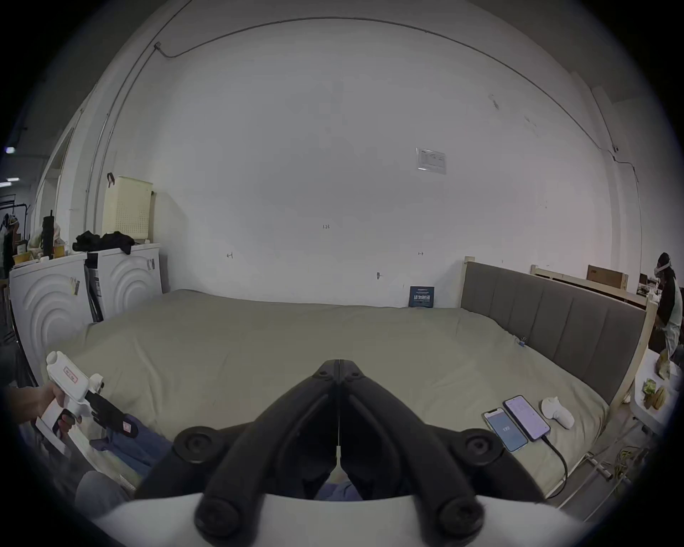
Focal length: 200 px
> I want to know how far the spot at [280, 309] is from the camera.
[A] 192.1 cm
[B] 56.6 cm
[C] 104.3 cm
[D] 353.9 cm
[C] 104.3 cm
> Checking: how far is the spot at [337, 321] from my camera right now?
[A] 56.5 cm
[B] 93.9 cm
[C] 34.0 cm
[B] 93.9 cm
> Please tell me the depth of the spot at [406, 162] as seen from the camera.
[A] 114.1 cm
[B] 216.5 cm
[A] 114.1 cm
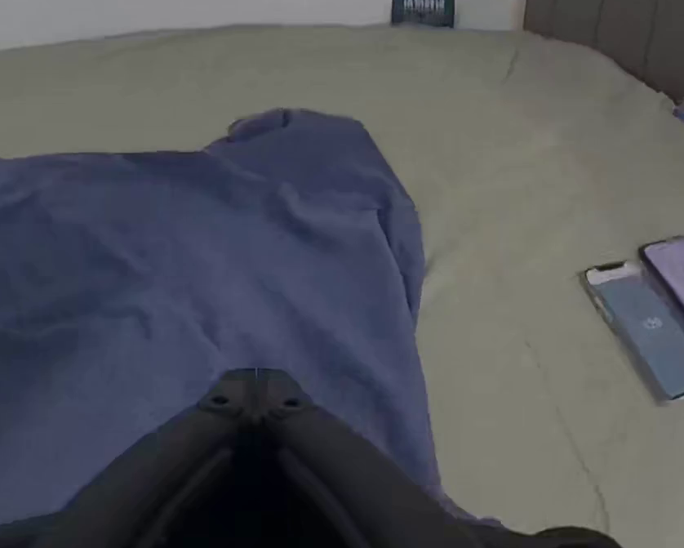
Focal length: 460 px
> I want to know how far the spot at [119, 237] is from the camera.
[A] 36.2 cm
[B] 164.9 cm
[C] 77.2 cm
[A] 36.2 cm
> Checking: how far is the spot at [117, 308] from my camera right now?
[A] 31.5 cm
[B] 15.8 cm
[A] 31.5 cm
> Please tell me the depth of the spot at [23, 315] as seen from the camera.
[A] 61.7 cm
[B] 29.3 cm
[C] 42.5 cm
[D] 89.6 cm
[B] 29.3 cm
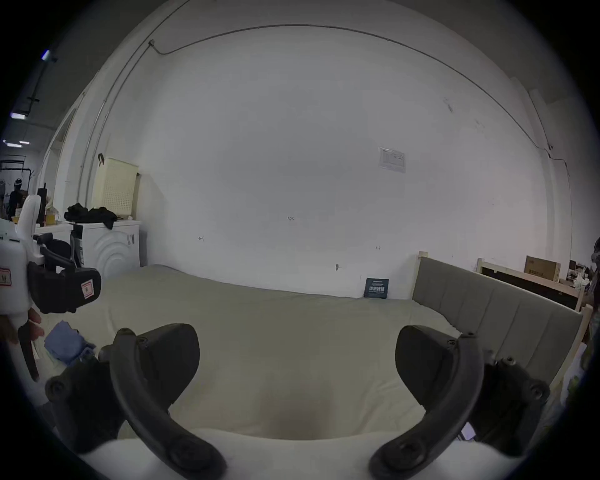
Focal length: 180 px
> I want to know how far the spot at [444, 241] is from the camera.
[A] 72.3 cm
[B] 170.1 cm
[C] 110.9 cm
[C] 110.9 cm
> Checking: how far is the spot at [301, 340] from my camera right now?
[A] 12.6 cm
[B] 60.3 cm
[C] 131.8 cm
[D] 27.6 cm
[B] 60.3 cm
> Please tell me the depth of the spot at [331, 126] as seen from the camera.
[A] 107.4 cm
[B] 73.7 cm
[A] 107.4 cm
